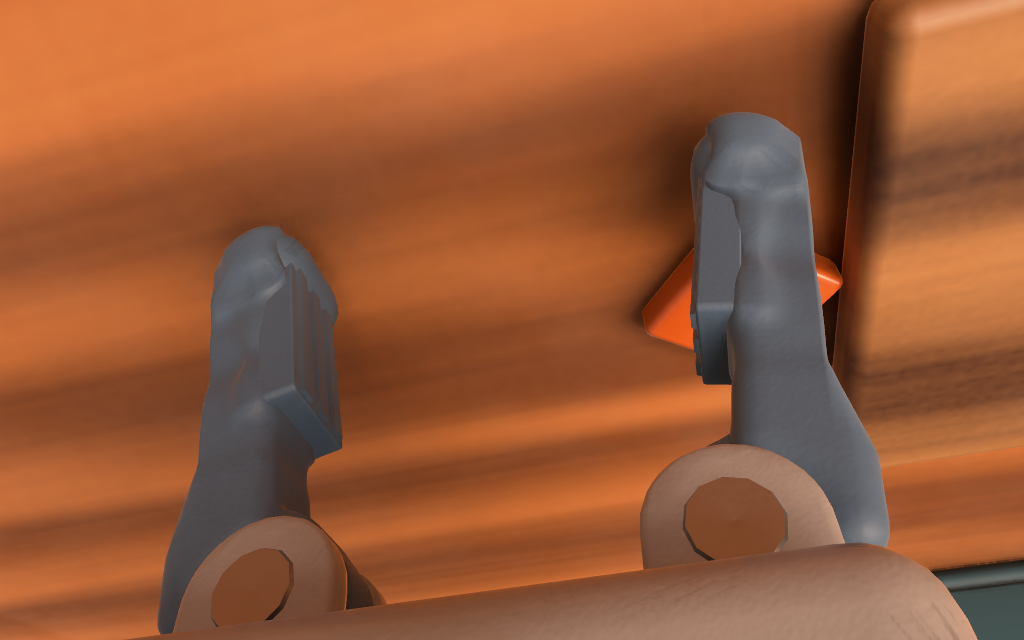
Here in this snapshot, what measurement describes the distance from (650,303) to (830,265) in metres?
0.036

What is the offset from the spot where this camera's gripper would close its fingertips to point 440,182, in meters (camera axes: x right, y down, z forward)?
(-0.011, -0.008, 0.002)

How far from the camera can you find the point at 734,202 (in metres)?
0.097

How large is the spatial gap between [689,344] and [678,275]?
16 millimetres

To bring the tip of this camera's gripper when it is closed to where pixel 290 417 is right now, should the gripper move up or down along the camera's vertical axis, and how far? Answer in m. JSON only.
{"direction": "down", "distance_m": 0.031}

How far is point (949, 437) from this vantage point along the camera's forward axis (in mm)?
162

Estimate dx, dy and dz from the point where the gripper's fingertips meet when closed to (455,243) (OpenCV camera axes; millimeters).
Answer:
(-9, 2, 12)

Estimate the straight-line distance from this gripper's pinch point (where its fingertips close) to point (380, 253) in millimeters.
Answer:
27

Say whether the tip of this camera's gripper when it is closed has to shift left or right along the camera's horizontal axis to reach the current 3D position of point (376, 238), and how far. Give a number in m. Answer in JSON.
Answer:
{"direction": "left", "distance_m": 0.024}

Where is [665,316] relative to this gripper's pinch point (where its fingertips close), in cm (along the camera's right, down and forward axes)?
(3.3, 1.6, 1.6)

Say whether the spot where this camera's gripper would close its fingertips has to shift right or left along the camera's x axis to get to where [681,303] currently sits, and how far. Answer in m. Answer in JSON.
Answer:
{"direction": "right", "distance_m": 0.036}

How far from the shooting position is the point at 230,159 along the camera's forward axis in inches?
4.71

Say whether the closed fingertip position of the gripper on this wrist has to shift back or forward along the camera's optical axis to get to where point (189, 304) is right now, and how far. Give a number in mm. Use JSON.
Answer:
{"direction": "forward", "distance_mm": 22}

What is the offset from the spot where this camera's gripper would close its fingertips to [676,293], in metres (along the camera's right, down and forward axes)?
(0.035, 0.012, 0.013)

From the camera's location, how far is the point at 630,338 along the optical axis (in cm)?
15.3

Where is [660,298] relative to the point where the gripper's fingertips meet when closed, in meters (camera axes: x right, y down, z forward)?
(0.033, 0.013, 0.018)

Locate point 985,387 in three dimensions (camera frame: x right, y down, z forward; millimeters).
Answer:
(104, 15, 149)

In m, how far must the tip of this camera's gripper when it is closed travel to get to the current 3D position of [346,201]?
0.029

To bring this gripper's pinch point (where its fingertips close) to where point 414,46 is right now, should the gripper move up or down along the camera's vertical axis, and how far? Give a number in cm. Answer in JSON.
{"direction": "up", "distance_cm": 2.5}

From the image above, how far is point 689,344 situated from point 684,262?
19mm
